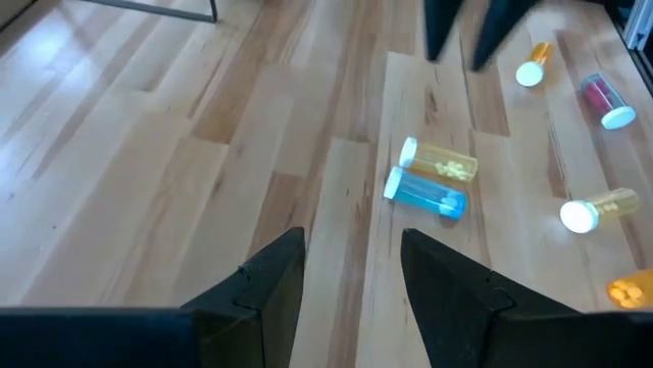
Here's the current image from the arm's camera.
> Estimate, in the real 3D scene, the distance from the spot at <601, 150> to the spot at <272, 266>. Use centimetres. No need to be exact. Number only.
39
> Would you say the spot at <395, 142> sits under 18 centimetres away from the camera?
no
> Please report the distance between the lens and the spot at <601, 150>. Use centimetres. No need to be exact. Number only.
33
> Which one's further back, the spot at <274, 138> or the spot at <454, 269>?
spot at <274, 138>
> which is deeper the spot at <116, 116> or the spot at <427, 320>
spot at <116, 116>
> Looking at this photo, what's the depth of the spot at <272, 266>? Use centimetres. No need to be exact. Number only.
8
> What distance is there between the spot at <395, 142> and the spot at <427, 320>? Use centimetres. No need to be exact. Number only.
24
